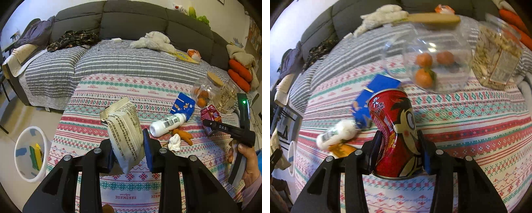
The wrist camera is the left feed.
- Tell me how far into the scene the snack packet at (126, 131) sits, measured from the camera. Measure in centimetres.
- Roughly 8.8 centimetres from the viewpoint.
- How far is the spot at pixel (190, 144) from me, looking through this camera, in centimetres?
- The camera is 22.5 centimetres from the spot at pixel (190, 144).
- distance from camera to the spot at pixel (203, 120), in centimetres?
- 23.7 centimetres.
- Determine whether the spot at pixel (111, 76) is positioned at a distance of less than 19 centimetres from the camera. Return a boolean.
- False
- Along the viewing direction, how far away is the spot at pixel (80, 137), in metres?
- About 0.215 metres.
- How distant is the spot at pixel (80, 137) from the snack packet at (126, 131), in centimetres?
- Around 18.0 centimetres.
